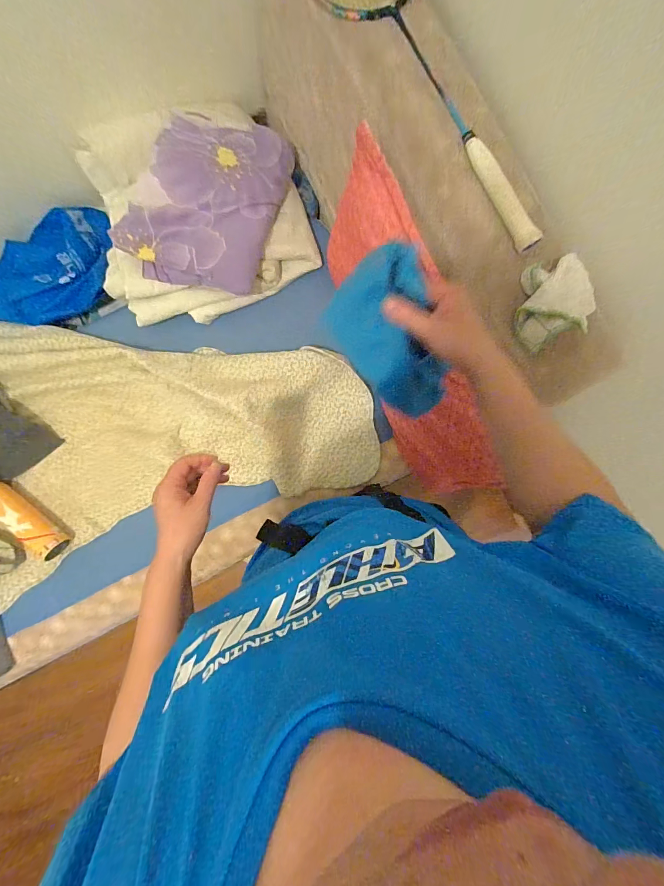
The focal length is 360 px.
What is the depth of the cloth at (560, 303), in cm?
51.9
